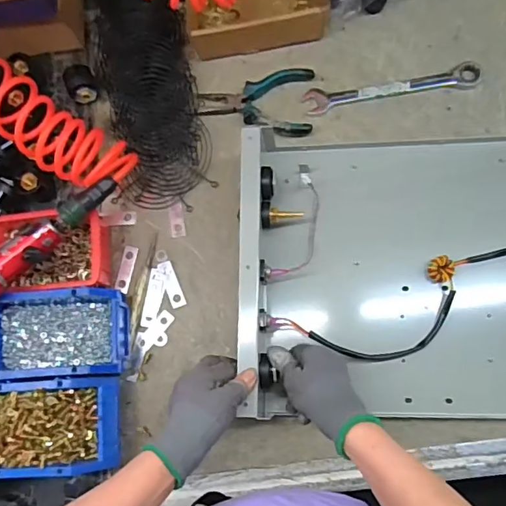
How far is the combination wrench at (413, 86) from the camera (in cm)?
62.2
